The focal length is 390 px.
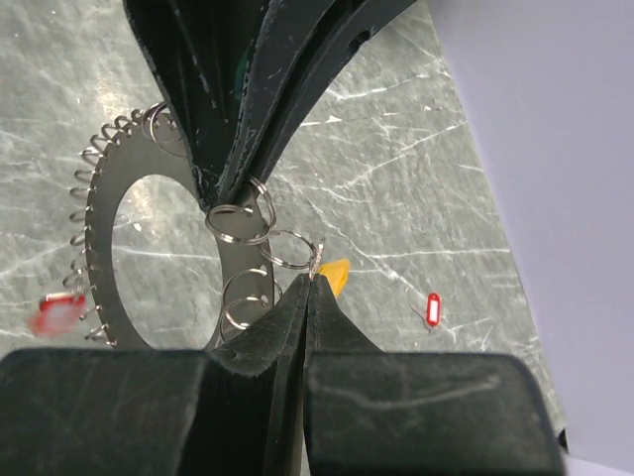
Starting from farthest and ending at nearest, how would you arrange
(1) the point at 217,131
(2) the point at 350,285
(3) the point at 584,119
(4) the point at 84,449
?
(3) the point at 584,119 > (2) the point at 350,285 > (1) the point at 217,131 > (4) the point at 84,449

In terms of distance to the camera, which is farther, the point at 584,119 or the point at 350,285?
the point at 584,119

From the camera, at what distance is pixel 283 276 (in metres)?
0.462

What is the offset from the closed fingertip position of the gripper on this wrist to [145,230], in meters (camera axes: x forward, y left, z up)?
(0.248, 0.178, 0.024)

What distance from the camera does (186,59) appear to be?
13.1cm

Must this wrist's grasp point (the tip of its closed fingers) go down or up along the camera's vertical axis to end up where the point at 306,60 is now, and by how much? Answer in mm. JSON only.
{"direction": "up", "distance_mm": 70}

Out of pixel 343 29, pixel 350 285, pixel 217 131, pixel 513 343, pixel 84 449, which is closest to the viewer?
pixel 84 449

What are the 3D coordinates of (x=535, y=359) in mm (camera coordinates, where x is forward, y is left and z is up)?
(670, -366, -214)

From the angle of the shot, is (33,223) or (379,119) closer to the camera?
(33,223)

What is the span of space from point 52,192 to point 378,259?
0.384 m

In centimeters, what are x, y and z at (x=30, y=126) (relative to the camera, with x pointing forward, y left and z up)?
(36.4, 27.8, 10.4)

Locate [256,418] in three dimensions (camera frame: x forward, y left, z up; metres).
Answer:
(0.054, 0.009, -0.025)

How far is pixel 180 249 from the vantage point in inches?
16.21

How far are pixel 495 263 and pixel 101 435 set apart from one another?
2.314 feet

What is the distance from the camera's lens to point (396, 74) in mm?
627

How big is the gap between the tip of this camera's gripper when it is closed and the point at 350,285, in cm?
36.5

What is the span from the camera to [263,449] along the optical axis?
0.060m

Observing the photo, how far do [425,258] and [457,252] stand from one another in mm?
71

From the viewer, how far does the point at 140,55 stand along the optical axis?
1.400 ft

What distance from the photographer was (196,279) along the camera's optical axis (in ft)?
1.358

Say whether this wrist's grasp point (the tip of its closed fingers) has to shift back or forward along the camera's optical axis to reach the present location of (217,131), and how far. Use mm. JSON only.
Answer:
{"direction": "back", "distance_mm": 18}

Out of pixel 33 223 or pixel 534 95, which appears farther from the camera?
pixel 534 95

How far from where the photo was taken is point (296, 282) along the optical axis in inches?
5.33

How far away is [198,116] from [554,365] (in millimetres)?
754

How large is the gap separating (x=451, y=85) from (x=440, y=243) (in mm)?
295

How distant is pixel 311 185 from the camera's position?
1.666 ft

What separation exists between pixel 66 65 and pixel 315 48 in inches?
15.56
